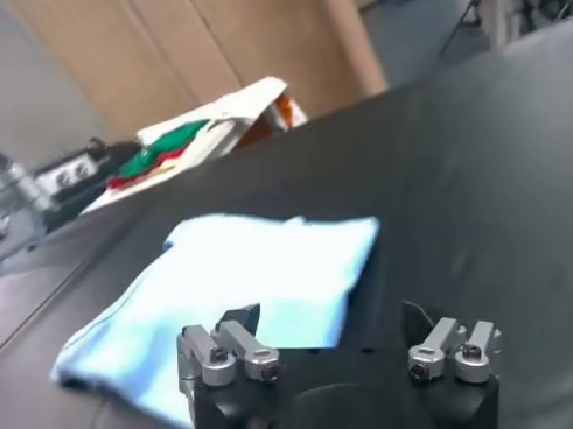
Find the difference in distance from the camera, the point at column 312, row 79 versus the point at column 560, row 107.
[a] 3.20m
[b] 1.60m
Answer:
[b] 1.60m
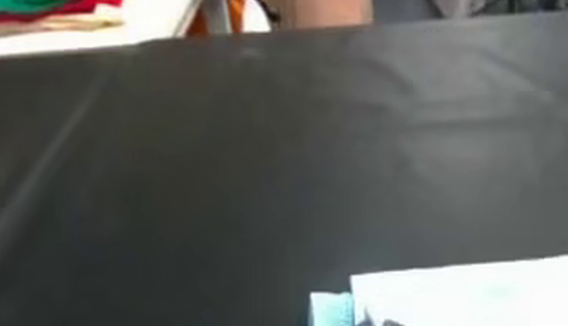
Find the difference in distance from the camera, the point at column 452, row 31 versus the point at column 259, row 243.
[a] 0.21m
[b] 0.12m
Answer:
[a] 0.21m
